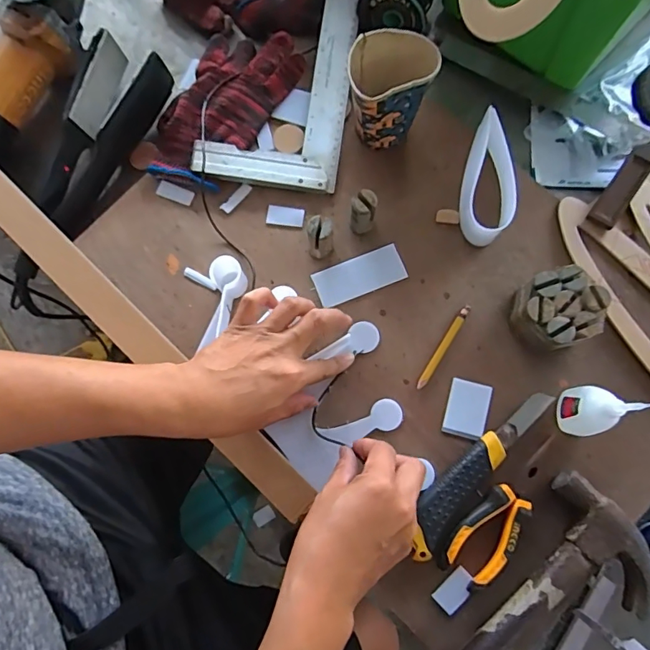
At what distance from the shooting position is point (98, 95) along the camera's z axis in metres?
0.53

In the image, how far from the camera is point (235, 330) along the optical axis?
0.41 metres

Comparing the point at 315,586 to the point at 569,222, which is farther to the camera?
the point at 569,222

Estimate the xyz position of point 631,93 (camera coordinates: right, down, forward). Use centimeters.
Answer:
(33.3, -25.1, 54.3)

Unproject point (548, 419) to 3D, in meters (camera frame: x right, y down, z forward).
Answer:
(0.214, 0.092, 0.458)

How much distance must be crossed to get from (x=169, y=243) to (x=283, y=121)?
183 mm

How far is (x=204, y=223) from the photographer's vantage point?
1.690 ft

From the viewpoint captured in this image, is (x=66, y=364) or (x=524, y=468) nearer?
(x=66, y=364)

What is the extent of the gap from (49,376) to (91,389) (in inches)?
1.13

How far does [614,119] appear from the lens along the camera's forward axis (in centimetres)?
52.8

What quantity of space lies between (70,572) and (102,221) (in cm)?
34.0

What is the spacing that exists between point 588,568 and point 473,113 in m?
0.47

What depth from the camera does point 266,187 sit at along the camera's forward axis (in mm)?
519

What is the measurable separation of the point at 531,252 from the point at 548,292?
76 millimetres

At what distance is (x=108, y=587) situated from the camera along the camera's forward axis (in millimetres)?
391

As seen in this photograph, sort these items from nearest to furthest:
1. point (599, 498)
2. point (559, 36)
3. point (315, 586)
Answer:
point (315, 586) < point (599, 498) < point (559, 36)

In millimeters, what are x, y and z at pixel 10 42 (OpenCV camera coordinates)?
(-324, -290, 510)

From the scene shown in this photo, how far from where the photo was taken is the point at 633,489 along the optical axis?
454mm

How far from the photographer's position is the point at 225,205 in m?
0.52

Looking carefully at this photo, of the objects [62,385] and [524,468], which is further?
[524,468]

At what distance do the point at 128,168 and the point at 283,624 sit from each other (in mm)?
486

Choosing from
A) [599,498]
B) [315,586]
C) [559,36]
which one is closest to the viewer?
[315,586]

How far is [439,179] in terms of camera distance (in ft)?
1.72
